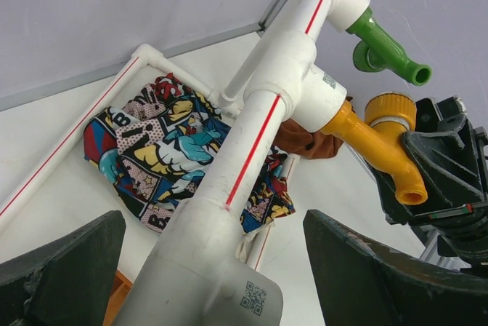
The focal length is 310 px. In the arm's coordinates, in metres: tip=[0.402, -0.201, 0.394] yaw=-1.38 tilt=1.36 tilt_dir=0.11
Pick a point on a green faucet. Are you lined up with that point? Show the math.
Green faucet: pixel (380, 54)
Going straight down, the gripper lands at: (213, 215)
Error right in the picture ≈ 0.186 m
Error up in the picture ≈ 0.195 m
Picture right, in the arm's axes = (cos(yaw), sin(yaw)) = (cos(-1.38), sin(-1.38)) = (0.190, -0.982)
Picture up, in the arm's axes = (-sin(yaw), cos(yaw)) = (0.982, 0.190)
Move = error right × picture right + error up × picture up = 0.186 × (0.190, -0.982) + 0.195 × (0.982, 0.190) = (0.227, -0.146) m
New position = tip + move = (0.402, -0.201) + (0.227, -0.146) = (0.629, -0.347) m
Distance to move = √(0.227² + (-0.146)²) = 0.270 m
Lined up (within 0.02 m)? 0.270 ≥ 0.02, so no
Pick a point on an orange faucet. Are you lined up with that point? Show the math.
Orange faucet: pixel (374, 140)
Going straight down, the gripper lands at: (213, 215)
Error right in the picture ≈ 0.124 m
Error up in the picture ≈ 0.071 m
Picture right, in the arm's axes = (cos(yaw), sin(yaw)) = (cos(-1.38), sin(-1.38)) = (0.190, -0.982)
Picture up, in the arm's axes = (-sin(yaw), cos(yaw)) = (0.982, 0.190)
Move = error right × picture right + error up × picture up = 0.124 × (0.190, -0.982) + 0.071 × (0.982, 0.190) = (0.093, -0.108) m
New position = tip + move = (0.402, -0.201) + (0.093, -0.108) = (0.495, -0.309) m
Distance to move = √(0.093² + (-0.108)²) = 0.143 m
Lined up (within 0.02 m)? 0.143 ≥ 0.02, so no
